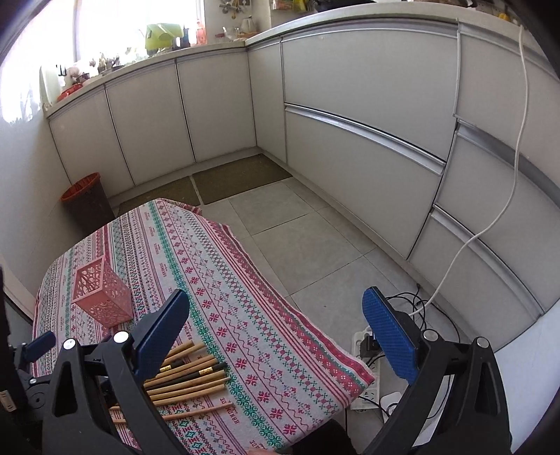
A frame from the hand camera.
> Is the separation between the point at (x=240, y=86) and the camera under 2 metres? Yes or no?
yes
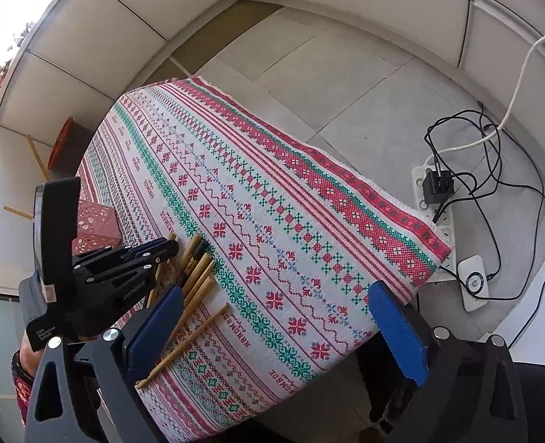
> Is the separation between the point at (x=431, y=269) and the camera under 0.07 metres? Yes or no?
no
